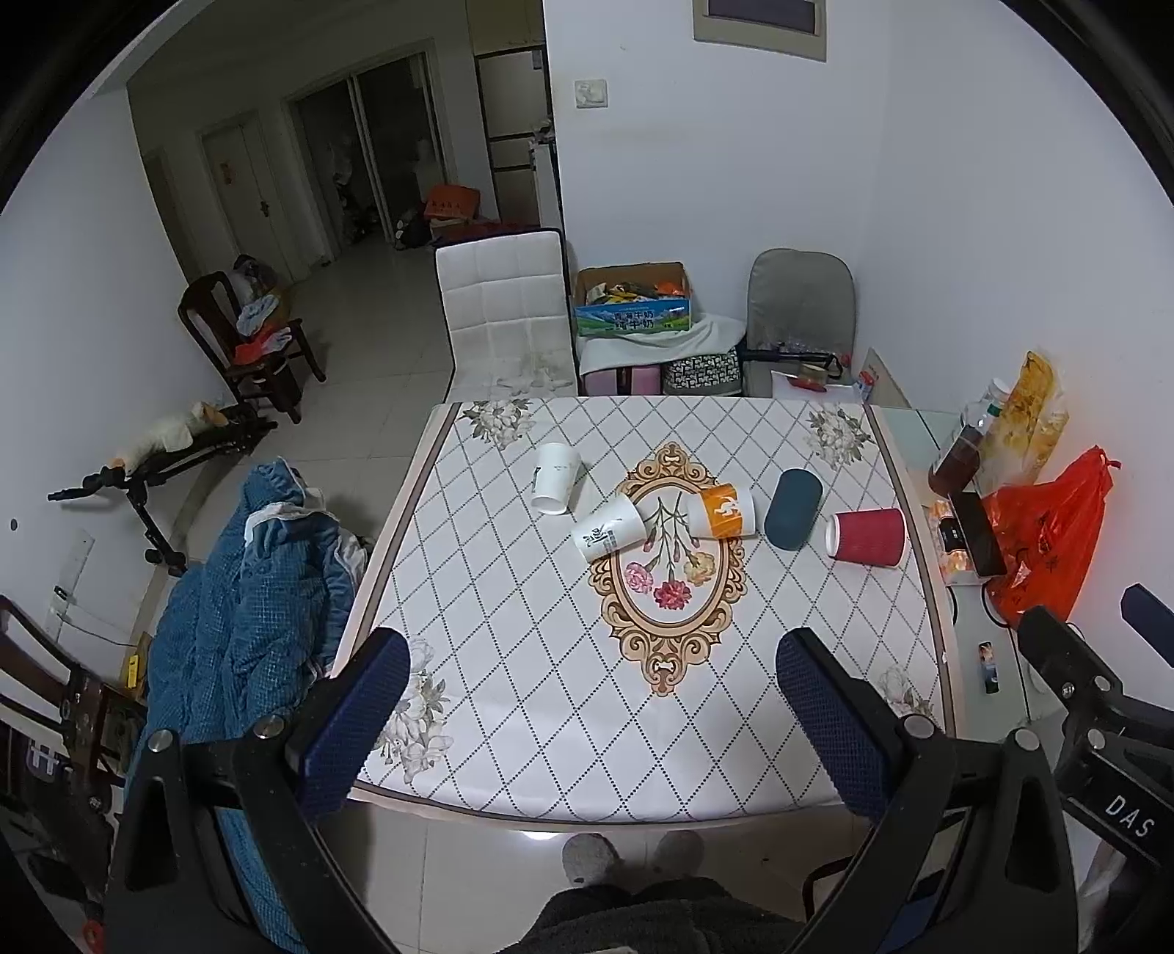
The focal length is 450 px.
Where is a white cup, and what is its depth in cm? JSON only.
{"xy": [556, 461], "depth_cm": 65.1}
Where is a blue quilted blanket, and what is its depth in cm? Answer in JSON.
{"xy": [250, 627], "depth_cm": 78.8}
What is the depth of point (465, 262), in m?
1.193
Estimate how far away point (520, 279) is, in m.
1.241
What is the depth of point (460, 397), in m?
1.344
